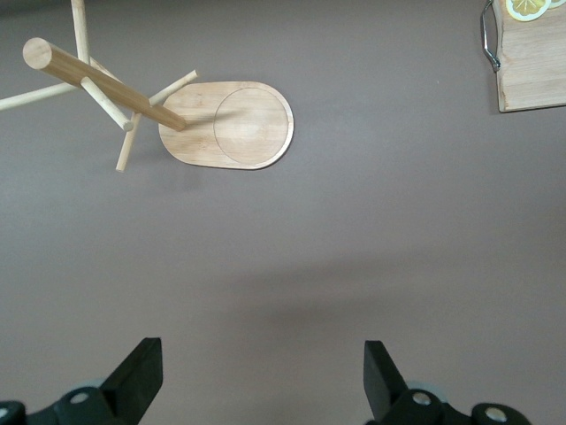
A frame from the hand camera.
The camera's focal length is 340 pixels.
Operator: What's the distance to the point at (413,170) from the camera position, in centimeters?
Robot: 53 cm.
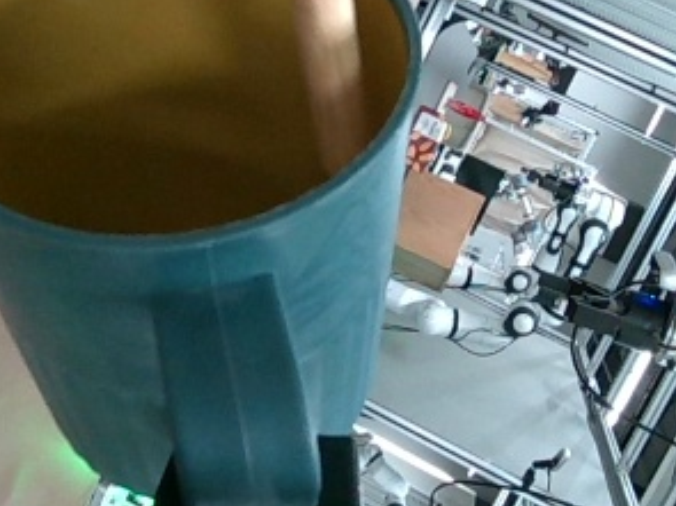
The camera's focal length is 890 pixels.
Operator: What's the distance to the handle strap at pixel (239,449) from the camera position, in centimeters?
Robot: 12 cm.
